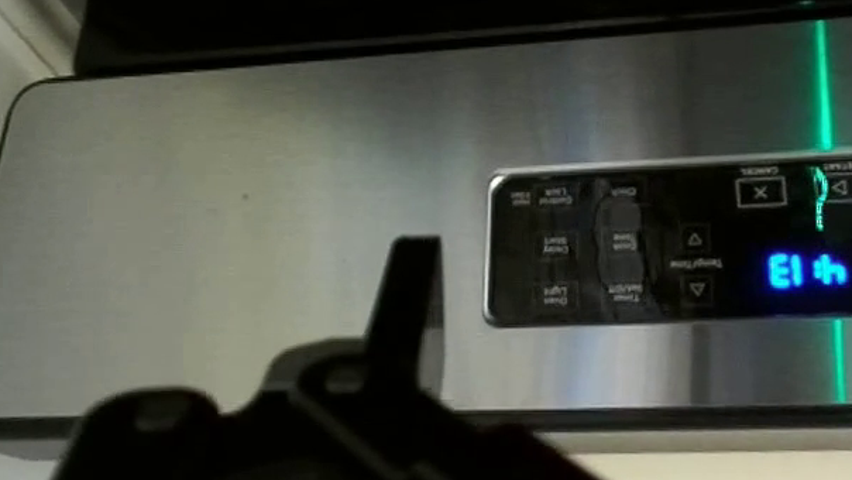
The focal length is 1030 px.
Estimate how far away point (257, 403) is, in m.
0.120
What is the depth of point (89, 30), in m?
0.542
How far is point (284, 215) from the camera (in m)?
0.452
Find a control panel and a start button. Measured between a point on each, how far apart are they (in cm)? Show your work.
Control panel: at (655, 256), depth ≈ 41.5 cm
Start button: at (844, 187), depth ≈ 40.9 cm
Offset in the image plane ≈ 7.9 cm
Depth offset = 41.5 − 40.9 = 0.6 cm
Straight-line distance = √(offset in the image plane² + depth offset²) = √(7.9² + 0.6²) = 7.9 cm
